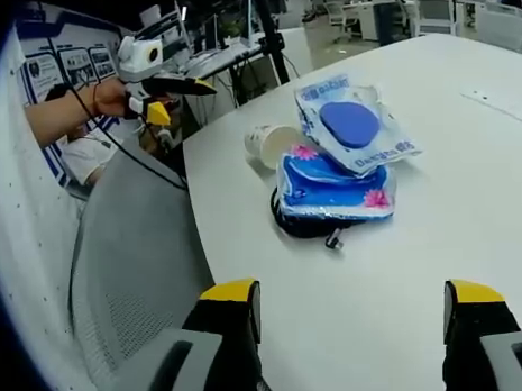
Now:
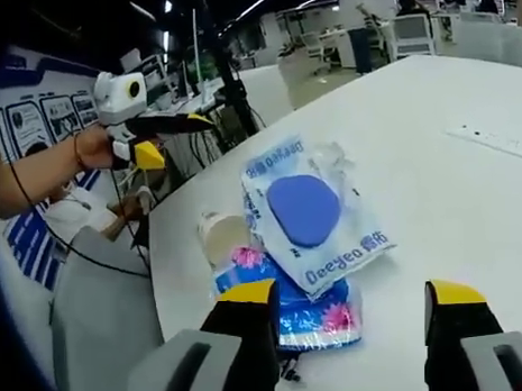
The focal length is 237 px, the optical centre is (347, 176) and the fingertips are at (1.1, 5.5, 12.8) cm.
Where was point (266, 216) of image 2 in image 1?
[319, 126]
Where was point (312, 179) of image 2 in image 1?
[357, 105]
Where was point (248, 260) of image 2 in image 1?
[305, 154]
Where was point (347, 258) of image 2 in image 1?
[386, 154]
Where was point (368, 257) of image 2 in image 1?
[402, 155]
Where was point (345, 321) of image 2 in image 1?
[380, 202]
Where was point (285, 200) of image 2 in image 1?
[336, 116]
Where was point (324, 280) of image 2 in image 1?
[370, 165]
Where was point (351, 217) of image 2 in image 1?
[388, 131]
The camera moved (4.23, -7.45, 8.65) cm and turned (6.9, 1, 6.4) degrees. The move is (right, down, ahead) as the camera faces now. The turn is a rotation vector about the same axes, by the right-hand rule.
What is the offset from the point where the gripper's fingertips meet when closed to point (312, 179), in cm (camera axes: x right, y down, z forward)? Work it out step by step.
Same point in image 1: (357, 105)
Lens distortion: too large to triangulate
Estimated depth ≈ 29.7 cm
Right of the camera = (x − centre x) × depth ÷ focal length = (312 − 347) × 29.7 ÷ 237 = -4.4 cm
Down from the camera = (y − centre y) × depth ÷ focal length = (179 − 176) × 29.7 ÷ 237 = 0.4 cm
Offset = (right, down, depth) − fingertips = (-4.4, 0.4, 29.7) − (1.1, 5.5, 12.8) = (-5.5, -5.1, 16.9) cm
Is that point where the fingertips would close? no
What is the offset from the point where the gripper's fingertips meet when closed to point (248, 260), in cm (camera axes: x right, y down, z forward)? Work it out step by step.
Same point in image 1: (305, 154)
Lens distortion: too large to triangulate
Estimated depth ≈ 22.6 cm
Right of the camera ≈ -10.6 cm
Down from the camera ≈ 8.9 cm
Offset = (right, down, depth) − fingertips = (-10.6, 8.9, 22.6) − (1.1, 5.5, 12.8) = (-11.7, 3.4, 9.8) cm
Is that point where the fingertips would close? no
